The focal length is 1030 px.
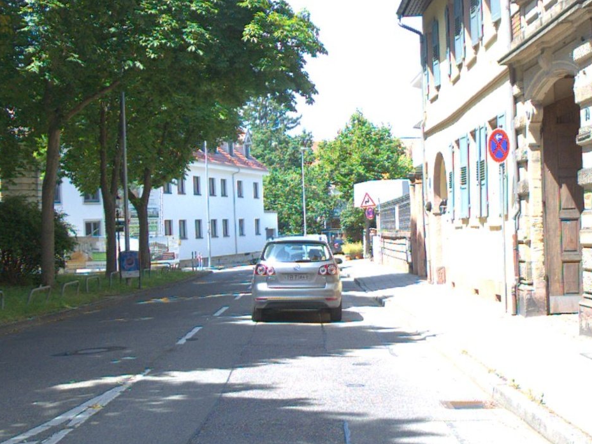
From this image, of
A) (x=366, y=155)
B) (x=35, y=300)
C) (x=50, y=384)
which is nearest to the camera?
(x=50, y=384)

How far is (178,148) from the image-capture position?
5164 cm

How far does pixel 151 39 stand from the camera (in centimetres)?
2891

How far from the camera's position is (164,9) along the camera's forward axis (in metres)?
29.2

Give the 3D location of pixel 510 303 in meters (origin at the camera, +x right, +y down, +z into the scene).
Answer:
(4.01, 1.46, 19.10)

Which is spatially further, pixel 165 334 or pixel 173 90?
pixel 173 90

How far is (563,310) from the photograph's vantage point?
17.3 m

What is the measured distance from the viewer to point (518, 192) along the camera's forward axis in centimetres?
1769

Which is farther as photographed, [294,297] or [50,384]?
[294,297]

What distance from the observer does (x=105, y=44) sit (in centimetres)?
3238

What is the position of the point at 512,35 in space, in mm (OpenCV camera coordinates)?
(3756, -3085, 17702)

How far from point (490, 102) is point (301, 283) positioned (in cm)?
555

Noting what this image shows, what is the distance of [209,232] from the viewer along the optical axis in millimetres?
65161

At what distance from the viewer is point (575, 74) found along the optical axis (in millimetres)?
14499

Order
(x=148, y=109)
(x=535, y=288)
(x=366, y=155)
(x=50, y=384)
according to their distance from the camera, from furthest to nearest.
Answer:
(x=366, y=155), (x=148, y=109), (x=535, y=288), (x=50, y=384)

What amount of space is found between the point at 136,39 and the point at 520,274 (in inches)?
594

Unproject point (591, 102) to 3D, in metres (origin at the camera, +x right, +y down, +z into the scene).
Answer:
(3.92, -1.52, 13.52)

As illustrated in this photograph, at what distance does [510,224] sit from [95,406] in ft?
35.9

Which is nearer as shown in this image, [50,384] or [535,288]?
[50,384]

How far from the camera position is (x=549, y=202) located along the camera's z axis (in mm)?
17334

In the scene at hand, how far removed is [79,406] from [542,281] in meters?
9.67

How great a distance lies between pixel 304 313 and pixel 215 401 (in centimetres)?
889

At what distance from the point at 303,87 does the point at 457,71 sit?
607 centimetres
